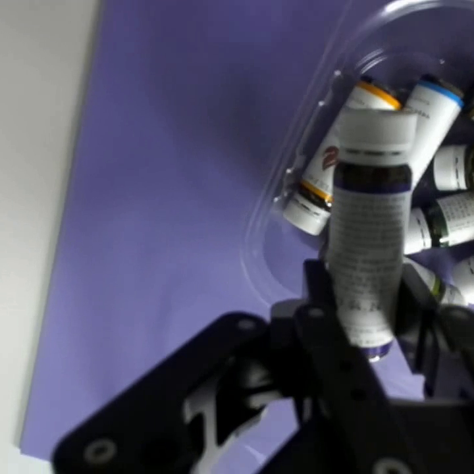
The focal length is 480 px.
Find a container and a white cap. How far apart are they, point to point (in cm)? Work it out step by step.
Container: at (398, 40), depth ~ 23.6 cm
White cap: at (447, 162), depth ~ 23.1 cm
Offset in the image plane ~ 6.4 cm
Depth offset = 23.6 - 23.1 = 0.5 cm
Distance = sqrt(offset in the image plane**2 + depth offset**2) = sqrt(6.4**2 + 0.5**2) = 6.4 cm
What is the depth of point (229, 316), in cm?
12.1
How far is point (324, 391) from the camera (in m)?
0.090
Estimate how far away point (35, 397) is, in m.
0.301
